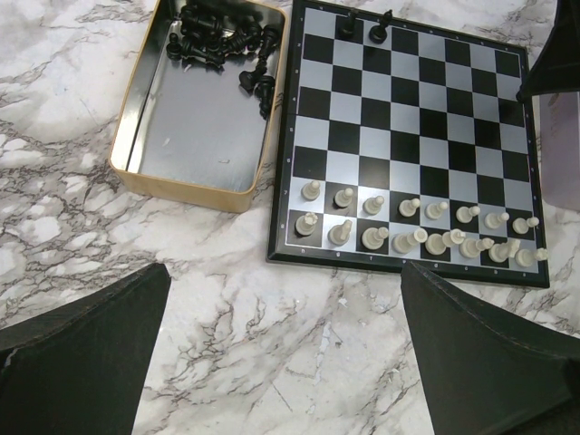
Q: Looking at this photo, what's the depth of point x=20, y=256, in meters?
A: 0.32m
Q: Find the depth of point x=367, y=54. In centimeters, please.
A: 41cm
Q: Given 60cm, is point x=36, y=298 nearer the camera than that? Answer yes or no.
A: yes
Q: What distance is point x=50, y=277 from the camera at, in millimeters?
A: 323mm
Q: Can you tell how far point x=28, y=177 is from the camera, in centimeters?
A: 34cm
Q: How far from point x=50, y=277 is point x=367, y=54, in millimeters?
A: 365mm
